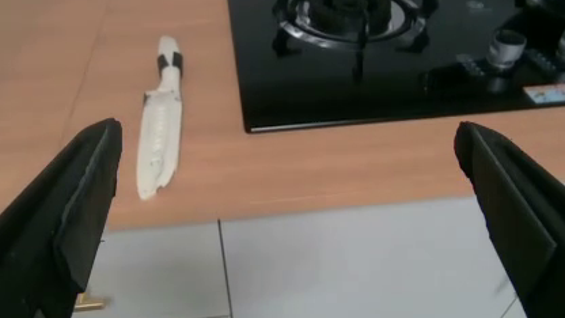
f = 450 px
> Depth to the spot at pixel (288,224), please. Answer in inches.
~17.8in
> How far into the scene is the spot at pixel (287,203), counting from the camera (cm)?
~41.6cm
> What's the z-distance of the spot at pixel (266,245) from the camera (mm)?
~478mm
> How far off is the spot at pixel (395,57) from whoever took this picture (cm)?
~57.2cm
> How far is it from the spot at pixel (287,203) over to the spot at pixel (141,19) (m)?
~0.390m
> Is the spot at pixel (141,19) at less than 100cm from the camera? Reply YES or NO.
YES
